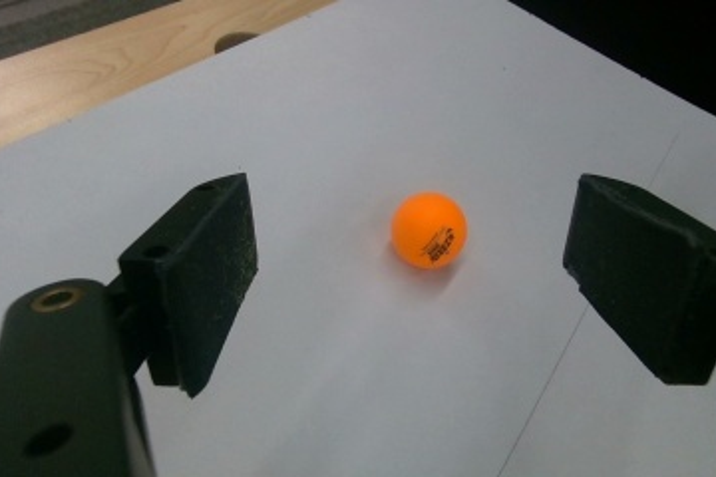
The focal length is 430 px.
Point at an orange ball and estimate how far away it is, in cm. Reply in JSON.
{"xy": [428, 219], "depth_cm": 21.3}
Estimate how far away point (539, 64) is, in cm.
39.0
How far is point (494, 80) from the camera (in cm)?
36.2
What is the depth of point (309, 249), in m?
0.23
